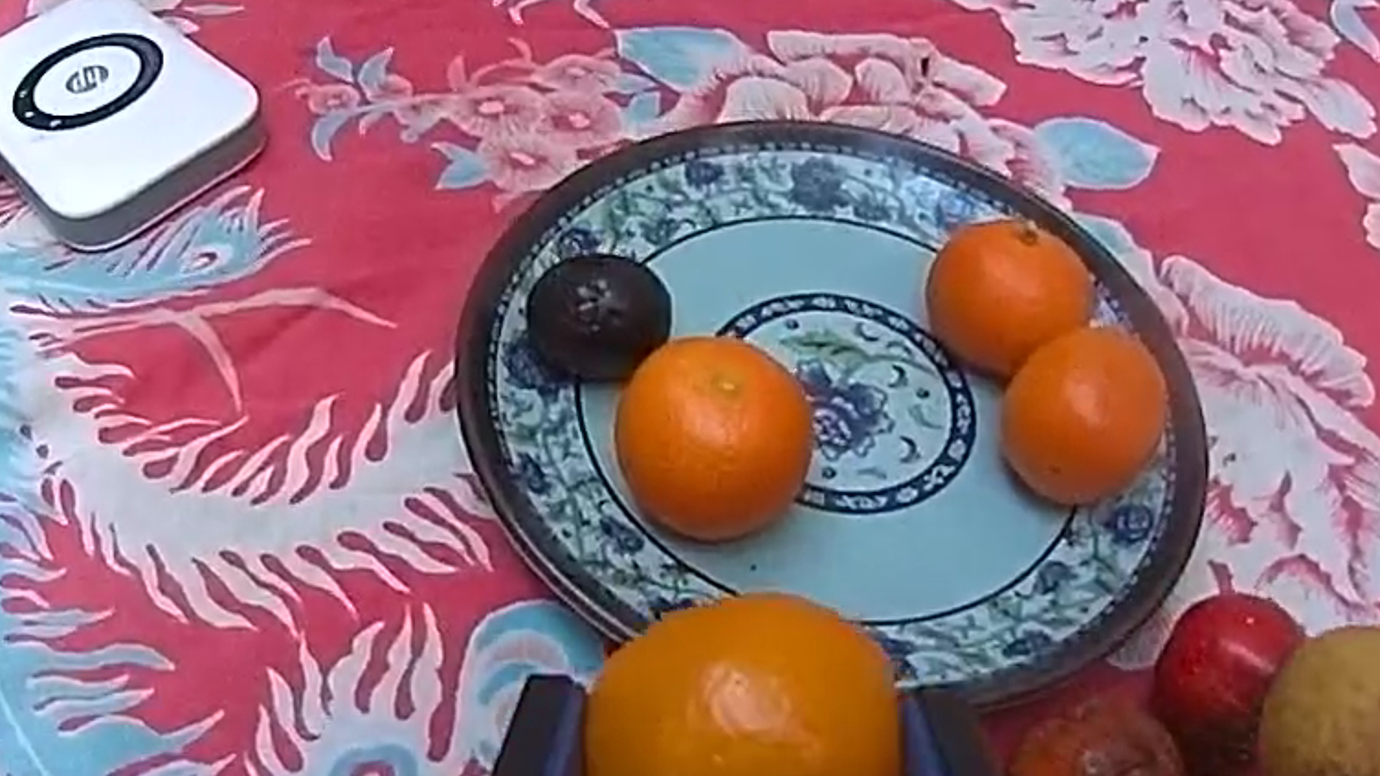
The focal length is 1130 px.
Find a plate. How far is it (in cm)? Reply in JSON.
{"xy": [1122, 591], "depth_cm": 19.5}
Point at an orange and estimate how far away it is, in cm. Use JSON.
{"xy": [740, 736], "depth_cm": 10.9}
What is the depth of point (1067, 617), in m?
0.19
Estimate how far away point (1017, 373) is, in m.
0.22
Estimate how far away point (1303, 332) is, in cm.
26.3
